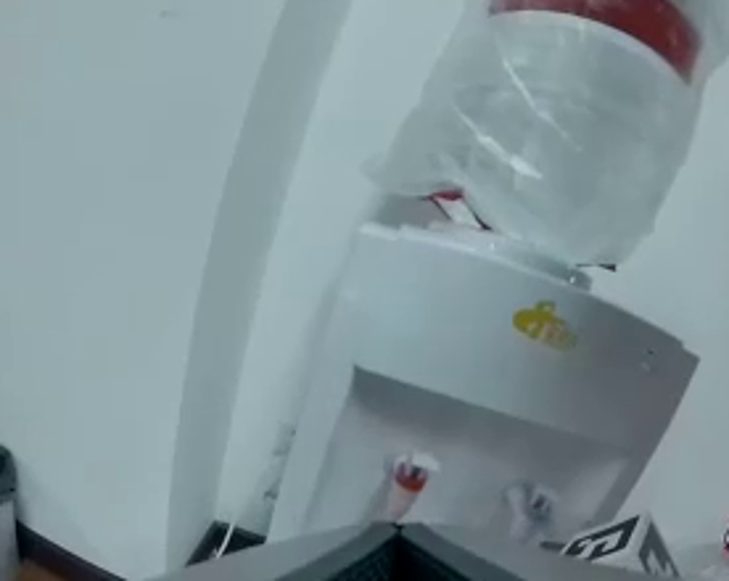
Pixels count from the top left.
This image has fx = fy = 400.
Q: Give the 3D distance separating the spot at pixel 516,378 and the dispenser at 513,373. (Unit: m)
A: 0.005 metres
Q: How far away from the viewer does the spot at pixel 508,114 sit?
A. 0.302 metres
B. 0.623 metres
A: A
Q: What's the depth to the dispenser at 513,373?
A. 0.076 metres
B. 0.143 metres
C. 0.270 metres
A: C
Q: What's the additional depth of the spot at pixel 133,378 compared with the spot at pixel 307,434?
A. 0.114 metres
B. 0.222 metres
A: B
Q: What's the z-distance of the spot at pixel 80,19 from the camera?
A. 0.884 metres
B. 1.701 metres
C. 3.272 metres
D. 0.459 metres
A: D
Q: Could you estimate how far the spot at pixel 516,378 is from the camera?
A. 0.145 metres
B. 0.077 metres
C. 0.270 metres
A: C
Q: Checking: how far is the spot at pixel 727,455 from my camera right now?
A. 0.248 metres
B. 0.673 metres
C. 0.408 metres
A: B
